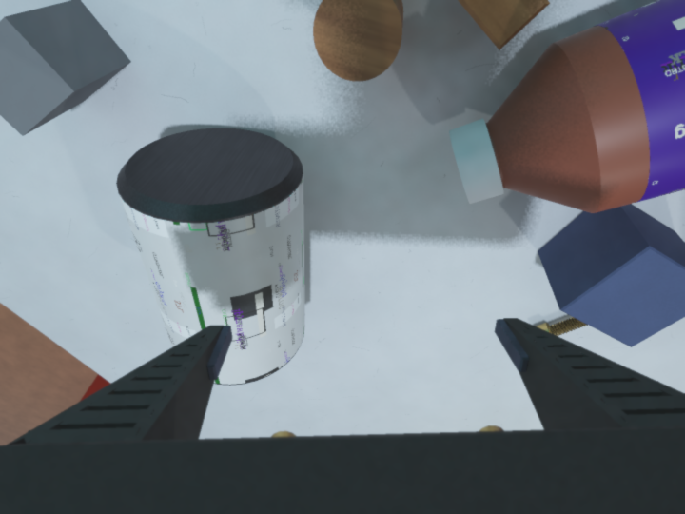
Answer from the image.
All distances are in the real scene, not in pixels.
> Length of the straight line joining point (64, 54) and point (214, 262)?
0.096 m
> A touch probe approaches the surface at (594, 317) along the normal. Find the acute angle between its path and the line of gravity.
0°
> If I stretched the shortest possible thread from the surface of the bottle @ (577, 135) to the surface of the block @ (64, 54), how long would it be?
0.141 m
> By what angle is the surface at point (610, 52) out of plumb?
25°
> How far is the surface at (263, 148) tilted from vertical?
0°
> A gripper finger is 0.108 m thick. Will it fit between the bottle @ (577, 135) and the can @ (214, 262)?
nope
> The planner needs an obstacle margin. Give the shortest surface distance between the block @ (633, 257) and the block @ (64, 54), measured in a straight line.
0.220 m
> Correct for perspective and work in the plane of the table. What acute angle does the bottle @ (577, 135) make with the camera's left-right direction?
25°
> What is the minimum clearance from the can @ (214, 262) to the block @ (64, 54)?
0.029 m
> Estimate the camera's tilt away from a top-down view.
40°
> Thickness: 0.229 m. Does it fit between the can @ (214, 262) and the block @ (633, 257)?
nope
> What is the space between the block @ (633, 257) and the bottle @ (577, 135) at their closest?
0.021 m
